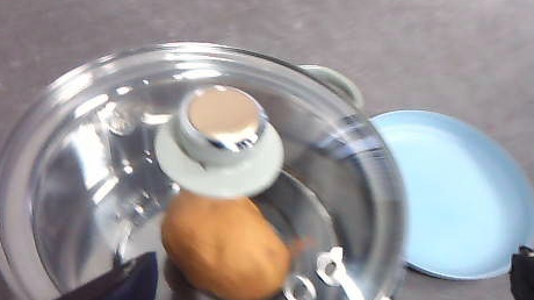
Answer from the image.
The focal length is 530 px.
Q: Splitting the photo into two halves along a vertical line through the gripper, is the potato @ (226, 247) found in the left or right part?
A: left
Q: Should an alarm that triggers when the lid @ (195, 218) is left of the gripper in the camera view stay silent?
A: no
